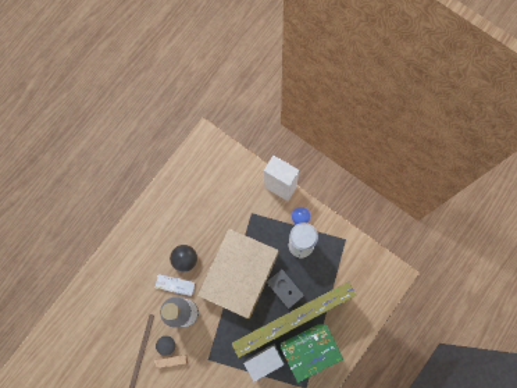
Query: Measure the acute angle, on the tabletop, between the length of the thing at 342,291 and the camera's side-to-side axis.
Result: 27 deg
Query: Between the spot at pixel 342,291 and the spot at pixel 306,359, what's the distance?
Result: 0.156m
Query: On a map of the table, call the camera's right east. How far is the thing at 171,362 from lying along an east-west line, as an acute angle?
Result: 9 deg
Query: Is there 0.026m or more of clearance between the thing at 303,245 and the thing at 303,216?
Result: no
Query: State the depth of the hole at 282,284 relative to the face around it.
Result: 0.010m
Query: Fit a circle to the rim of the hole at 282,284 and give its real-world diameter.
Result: 0.021m
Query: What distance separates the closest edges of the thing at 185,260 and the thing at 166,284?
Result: 0.017m
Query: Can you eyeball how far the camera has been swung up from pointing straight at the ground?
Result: 13 deg
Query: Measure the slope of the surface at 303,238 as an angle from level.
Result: 1 deg
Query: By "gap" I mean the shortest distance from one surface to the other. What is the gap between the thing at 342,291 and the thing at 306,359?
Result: 0.017m
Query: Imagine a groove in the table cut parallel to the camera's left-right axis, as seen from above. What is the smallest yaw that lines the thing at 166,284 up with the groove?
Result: 13 deg
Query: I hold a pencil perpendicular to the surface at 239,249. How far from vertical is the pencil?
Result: 0 deg
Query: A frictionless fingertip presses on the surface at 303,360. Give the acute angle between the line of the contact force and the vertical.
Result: 0 deg
